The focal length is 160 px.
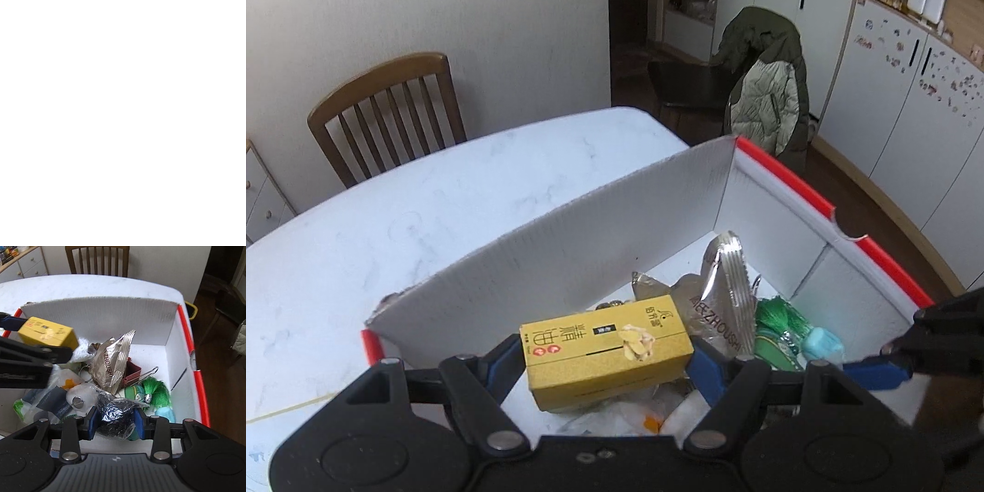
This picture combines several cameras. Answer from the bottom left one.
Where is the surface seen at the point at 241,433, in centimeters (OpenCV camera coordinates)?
(95.5, 50.1, 89.9)

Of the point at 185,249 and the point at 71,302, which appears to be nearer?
the point at 71,302

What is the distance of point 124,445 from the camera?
211mm

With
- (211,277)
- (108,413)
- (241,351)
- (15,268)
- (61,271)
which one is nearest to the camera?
(108,413)

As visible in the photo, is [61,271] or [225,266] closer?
[61,271]

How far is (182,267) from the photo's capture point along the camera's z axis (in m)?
0.905

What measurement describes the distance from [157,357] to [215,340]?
54.88 inches

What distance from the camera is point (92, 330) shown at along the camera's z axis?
0.916 feet

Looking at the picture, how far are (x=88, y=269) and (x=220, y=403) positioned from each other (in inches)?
56.13

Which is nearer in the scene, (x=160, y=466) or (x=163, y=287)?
(x=160, y=466)

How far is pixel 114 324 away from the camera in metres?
0.265

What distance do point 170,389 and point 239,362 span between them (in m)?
1.453

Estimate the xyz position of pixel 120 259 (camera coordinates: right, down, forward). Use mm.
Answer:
(-6, -743, 869)

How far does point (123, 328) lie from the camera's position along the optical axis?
274 mm

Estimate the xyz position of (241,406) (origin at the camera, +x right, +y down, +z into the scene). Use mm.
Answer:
(1011, 309, 1011)

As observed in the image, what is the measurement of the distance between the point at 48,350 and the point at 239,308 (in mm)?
1405

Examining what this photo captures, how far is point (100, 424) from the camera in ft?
0.430

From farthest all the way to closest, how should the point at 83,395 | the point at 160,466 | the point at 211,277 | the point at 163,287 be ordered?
the point at 211,277
the point at 163,287
the point at 83,395
the point at 160,466

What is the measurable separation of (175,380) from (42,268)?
136.3 centimetres

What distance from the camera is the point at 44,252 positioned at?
0.900m

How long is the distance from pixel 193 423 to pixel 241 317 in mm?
1268

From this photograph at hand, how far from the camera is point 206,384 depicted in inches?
44.13

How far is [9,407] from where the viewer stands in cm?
20.0
